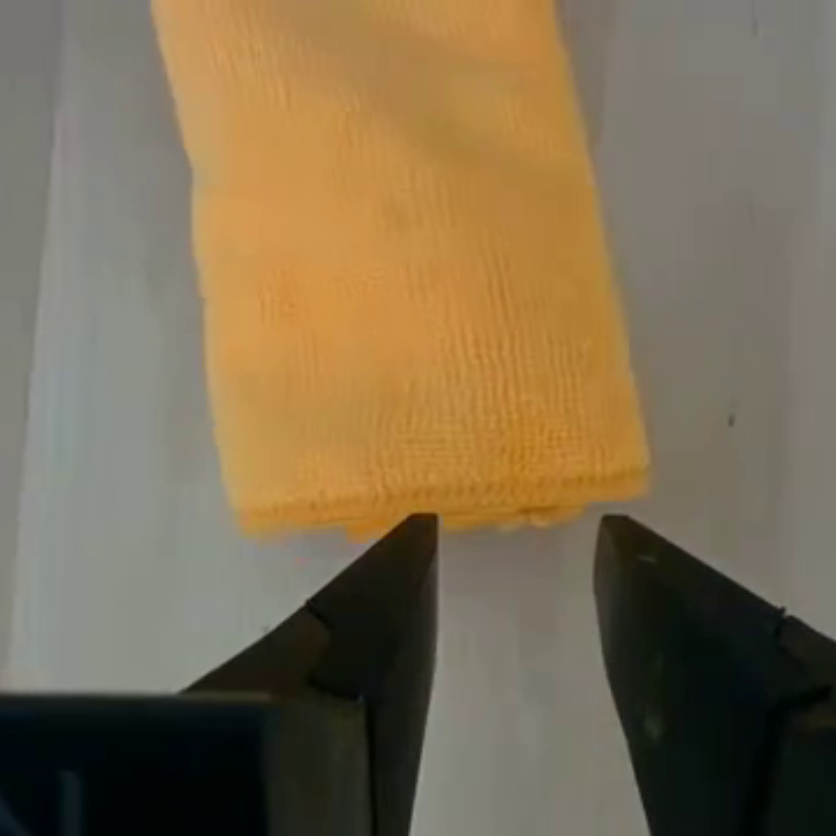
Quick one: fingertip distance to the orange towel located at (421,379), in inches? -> 1.7 in
